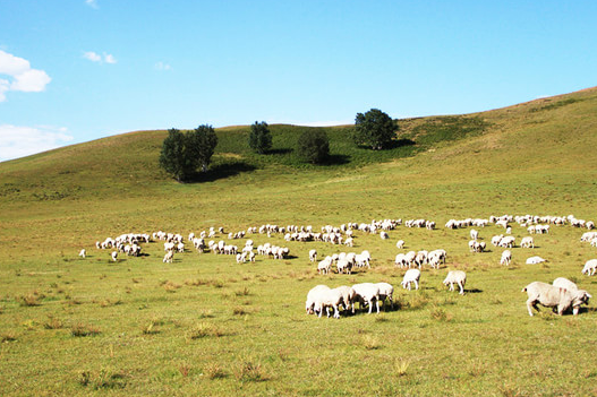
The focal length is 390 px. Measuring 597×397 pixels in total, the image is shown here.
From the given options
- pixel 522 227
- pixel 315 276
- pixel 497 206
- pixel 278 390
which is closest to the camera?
pixel 278 390

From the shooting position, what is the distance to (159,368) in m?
10.2

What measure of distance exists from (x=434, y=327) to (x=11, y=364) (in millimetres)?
12580

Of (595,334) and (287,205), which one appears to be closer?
(595,334)

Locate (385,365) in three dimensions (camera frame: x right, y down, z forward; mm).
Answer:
(2174, 4187, 9740)

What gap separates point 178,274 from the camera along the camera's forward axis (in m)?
28.1

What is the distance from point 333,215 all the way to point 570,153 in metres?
55.9

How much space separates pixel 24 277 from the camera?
27324mm

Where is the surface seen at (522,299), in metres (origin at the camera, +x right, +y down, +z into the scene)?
(9.29, 4.18, 16.23)

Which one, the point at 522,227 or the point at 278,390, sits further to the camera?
the point at 522,227

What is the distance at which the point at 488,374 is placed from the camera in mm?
8889

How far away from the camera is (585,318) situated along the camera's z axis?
12.7 metres

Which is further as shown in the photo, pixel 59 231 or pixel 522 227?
pixel 59 231

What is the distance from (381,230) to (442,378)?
3819 centimetres

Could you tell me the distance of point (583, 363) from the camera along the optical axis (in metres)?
9.16

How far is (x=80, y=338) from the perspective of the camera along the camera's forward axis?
1297cm

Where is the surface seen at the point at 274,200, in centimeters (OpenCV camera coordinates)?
(-435, 45, 7134)

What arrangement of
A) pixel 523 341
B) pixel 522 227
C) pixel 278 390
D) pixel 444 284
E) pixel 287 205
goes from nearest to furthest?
pixel 278 390, pixel 523 341, pixel 444 284, pixel 522 227, pixel 287 205

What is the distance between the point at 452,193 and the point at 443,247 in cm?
3191

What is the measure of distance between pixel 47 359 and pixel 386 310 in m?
11.8

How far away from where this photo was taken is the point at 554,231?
40.2 metres

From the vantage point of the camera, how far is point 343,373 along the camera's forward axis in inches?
369

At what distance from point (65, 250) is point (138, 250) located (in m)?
9.11
